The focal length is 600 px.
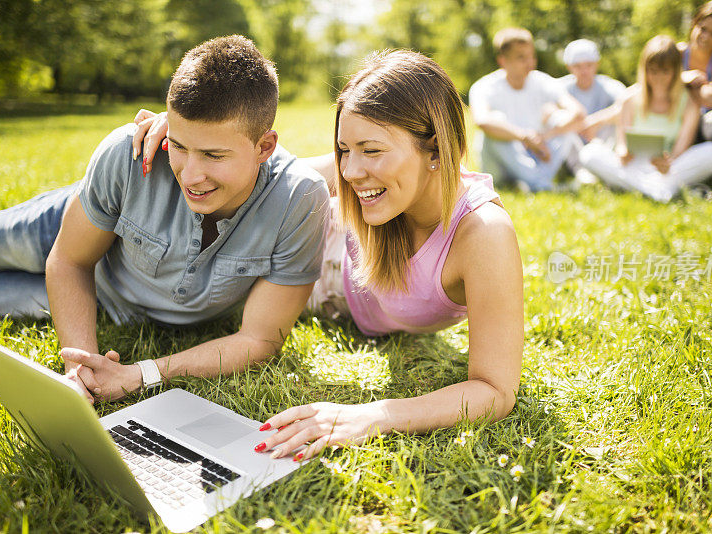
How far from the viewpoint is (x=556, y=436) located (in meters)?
2.25

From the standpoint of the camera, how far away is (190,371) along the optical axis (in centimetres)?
260

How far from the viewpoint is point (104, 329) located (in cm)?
314

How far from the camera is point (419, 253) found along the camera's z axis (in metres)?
2.60

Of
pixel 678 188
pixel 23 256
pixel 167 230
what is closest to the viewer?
pixel 167 230

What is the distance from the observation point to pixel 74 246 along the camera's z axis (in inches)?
107

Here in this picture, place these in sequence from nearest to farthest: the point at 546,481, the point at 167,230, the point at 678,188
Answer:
the point at 546,481 < the point at 167,230 < the point at 678,188

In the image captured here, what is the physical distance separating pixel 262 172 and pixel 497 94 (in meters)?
5.57

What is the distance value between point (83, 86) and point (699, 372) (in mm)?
40367

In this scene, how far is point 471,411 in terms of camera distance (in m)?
2.22

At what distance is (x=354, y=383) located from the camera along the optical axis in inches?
108

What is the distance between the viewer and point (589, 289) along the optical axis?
387cm

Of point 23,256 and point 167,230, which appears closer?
point 167,230

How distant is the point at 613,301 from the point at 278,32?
5234cm

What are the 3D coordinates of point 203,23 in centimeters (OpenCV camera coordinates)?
(-949, -1516, 3737)

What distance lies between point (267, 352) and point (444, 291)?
857 mm

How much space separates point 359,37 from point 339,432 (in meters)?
53.2

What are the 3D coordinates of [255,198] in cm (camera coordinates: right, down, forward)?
(-44, -30, 264)

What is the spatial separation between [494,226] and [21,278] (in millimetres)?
2561

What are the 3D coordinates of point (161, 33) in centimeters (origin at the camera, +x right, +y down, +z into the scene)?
(-915, -1100, 2832)

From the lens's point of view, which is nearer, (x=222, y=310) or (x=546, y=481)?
(x=546, y=481)

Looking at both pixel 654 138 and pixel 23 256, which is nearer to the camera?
pixel 23 256

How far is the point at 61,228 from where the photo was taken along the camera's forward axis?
2.73 metres
